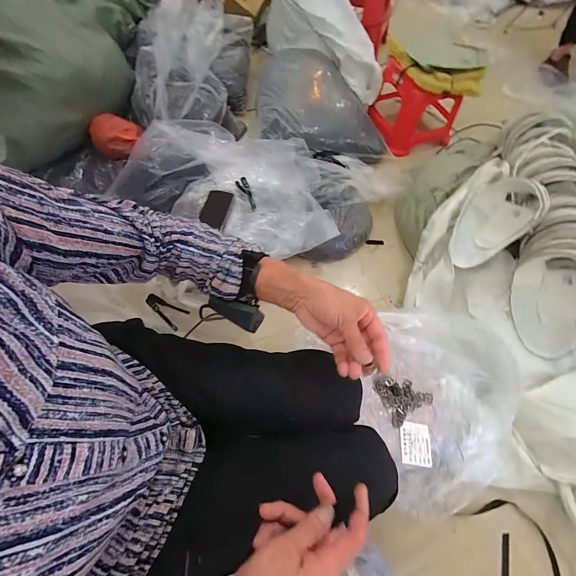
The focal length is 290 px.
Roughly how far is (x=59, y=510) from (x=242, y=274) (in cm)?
24.4

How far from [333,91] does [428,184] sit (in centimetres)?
61.9

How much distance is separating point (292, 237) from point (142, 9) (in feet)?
4.153

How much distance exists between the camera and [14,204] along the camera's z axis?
0.197 metres

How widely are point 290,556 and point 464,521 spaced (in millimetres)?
675

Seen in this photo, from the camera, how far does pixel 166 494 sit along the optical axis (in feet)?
1.115

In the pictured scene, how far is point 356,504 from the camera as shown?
0.905ft

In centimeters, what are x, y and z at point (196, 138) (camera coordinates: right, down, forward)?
(-31.3, -51.2, 101.0)

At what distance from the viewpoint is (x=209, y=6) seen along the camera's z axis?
1.007 m

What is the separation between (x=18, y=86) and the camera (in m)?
0.914

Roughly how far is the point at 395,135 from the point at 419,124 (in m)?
0.104

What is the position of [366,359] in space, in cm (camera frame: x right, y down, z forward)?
(8.6, 7.9, 32.6)

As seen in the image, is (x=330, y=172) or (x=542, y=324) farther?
(x=330, y=172)

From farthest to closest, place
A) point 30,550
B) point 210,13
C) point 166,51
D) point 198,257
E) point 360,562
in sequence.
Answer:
1. point 166,51
2. point 210,13
3. point 360,562
4. point 198,257
5. point 30,550

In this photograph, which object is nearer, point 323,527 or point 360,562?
point 323,527

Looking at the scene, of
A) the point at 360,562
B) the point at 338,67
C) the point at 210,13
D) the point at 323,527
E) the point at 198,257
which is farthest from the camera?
the point at 338,67

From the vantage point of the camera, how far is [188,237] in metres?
0.358

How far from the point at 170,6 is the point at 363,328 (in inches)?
57.99

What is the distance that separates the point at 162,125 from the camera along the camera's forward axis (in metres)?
1.001

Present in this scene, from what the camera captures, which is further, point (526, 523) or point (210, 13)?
point (210, 13)

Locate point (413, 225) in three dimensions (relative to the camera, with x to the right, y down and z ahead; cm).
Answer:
(42.1, -20.8, 98.9)

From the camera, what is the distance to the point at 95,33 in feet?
3.400

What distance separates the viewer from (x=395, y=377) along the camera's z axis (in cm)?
63.6
